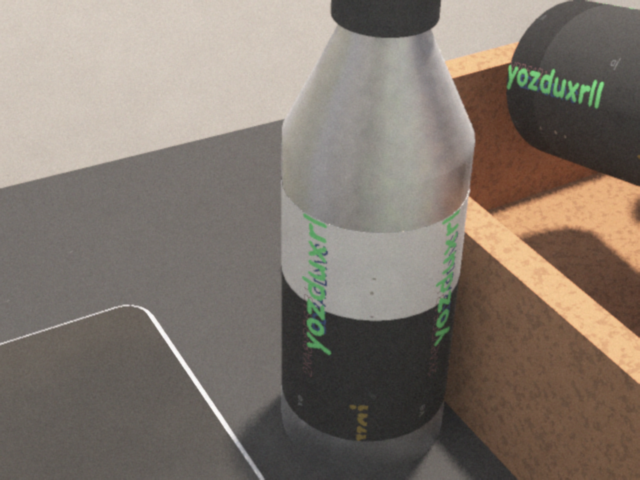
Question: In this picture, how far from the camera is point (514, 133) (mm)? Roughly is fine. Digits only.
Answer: 482

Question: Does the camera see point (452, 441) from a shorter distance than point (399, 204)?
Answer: No.

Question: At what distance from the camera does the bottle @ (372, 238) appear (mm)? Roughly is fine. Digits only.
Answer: 322

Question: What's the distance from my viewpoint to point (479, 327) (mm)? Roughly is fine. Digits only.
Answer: 372

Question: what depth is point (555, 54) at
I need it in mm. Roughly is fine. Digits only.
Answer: 405

